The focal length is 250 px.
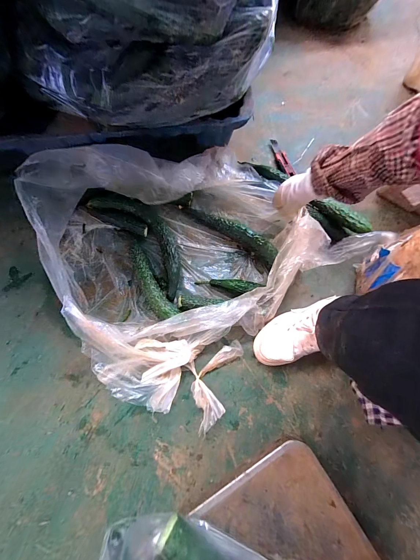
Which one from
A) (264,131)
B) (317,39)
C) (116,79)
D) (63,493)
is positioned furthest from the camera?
(317,39)

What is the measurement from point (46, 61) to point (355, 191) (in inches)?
21.35

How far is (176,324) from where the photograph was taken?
19.54 inches

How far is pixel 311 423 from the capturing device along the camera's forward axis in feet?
1.651

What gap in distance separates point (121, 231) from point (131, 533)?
0.546 m

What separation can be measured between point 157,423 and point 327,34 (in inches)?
54.94

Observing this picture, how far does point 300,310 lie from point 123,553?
1.479ft

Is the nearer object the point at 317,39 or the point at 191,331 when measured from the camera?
the point at 191,331

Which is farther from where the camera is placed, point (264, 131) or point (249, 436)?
point (264, 131)

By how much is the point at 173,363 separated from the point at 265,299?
0.748 feet

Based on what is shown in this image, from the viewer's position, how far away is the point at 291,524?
1.207 ft

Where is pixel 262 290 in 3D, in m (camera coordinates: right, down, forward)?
(0.109, 0.022, 0.510)

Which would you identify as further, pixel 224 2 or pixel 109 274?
pixel 109 274

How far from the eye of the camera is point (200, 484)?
0.466 meters

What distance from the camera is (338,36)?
950 millimetres

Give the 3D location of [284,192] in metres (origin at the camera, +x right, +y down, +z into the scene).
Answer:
(0.157, -0.185, 0.521)

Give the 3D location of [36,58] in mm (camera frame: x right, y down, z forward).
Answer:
(-268, -341, 381)

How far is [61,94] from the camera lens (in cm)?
41.8

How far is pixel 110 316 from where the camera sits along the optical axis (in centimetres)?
55.2

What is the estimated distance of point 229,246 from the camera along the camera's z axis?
61.6 centimetres

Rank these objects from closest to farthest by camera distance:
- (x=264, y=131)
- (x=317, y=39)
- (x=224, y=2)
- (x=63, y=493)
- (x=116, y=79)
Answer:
(x=224, y=2), (x=116, y=79), (x=63, y=493), (x=264, y=131), (x=317, y=39)

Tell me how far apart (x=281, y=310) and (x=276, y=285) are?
67mm

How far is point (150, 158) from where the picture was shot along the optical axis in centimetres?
50.1
